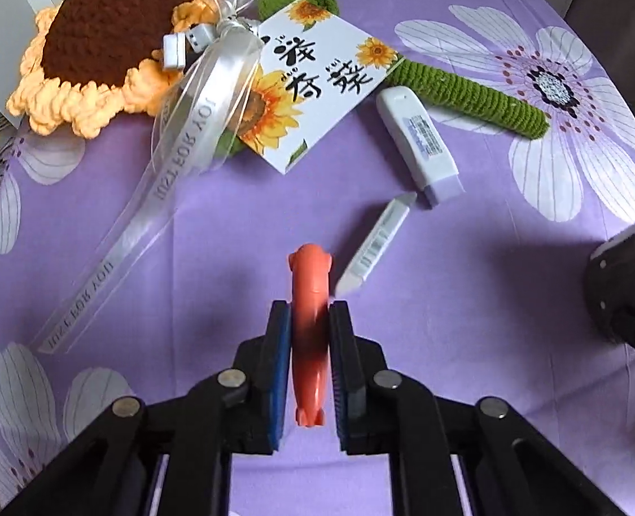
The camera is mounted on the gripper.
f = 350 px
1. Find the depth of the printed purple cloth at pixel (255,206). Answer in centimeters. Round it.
About 18 centimeters.
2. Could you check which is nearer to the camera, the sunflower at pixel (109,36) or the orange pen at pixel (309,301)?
The orange pen.
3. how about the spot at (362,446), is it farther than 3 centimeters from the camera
Yes.
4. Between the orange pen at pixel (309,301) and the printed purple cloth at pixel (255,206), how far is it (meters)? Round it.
About 0.08 meters.
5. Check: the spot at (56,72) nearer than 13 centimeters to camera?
No.
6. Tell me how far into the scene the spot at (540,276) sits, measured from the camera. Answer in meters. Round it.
About 0.17 meters.
